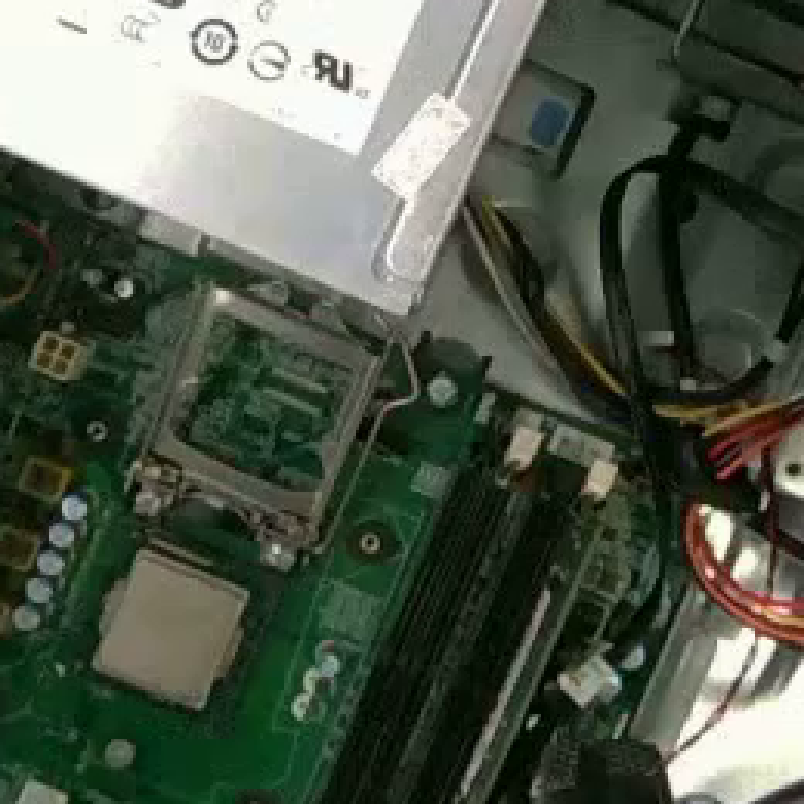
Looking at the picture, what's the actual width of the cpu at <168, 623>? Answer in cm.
3.5 cm
